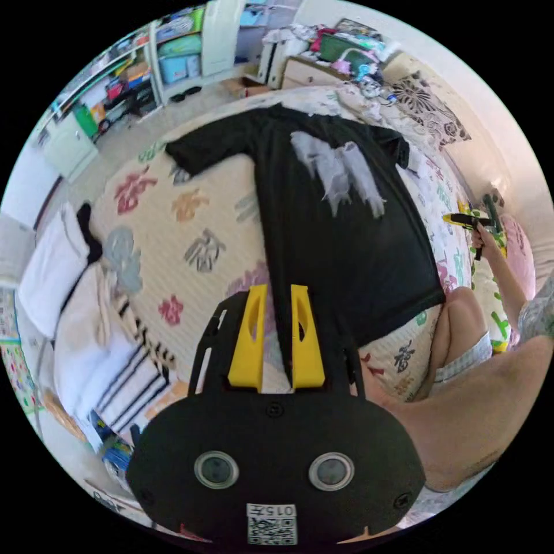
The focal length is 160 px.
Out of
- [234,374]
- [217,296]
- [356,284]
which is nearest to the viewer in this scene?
[234,374]

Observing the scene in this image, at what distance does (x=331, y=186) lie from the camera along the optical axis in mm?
293

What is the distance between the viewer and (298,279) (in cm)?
25.8

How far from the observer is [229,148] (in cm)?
24.6

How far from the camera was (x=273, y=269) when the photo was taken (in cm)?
24.9

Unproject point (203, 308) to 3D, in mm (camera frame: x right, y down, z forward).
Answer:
(-115, 40, 231)

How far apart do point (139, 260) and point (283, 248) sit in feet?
0.83

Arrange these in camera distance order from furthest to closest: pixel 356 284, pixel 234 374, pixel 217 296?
pixel 356 284
pixel 217 296
pixel 234 374

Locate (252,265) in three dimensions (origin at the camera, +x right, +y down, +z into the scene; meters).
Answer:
(-0.041, -0.025, 0.246)

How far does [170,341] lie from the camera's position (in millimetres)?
219

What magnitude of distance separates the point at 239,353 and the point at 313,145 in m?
0.44

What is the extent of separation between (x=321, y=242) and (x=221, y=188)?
20.0cm

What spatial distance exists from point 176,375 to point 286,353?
19.0 cm

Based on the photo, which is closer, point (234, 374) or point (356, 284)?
point (234, 374)

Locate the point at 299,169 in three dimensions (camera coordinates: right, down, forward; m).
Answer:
(0.041, -0.231, 0.283)

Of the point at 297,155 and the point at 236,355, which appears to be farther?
the point at 297,155

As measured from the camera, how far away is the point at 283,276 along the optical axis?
25.0cm

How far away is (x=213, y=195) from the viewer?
245 mm

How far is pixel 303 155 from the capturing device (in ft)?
0.95

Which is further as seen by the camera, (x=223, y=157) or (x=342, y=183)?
(x=342, y=183)

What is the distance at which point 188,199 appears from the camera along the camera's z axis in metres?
0.24

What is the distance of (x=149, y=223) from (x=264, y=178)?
0.23 metres

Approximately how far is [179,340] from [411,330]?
1.590 ft
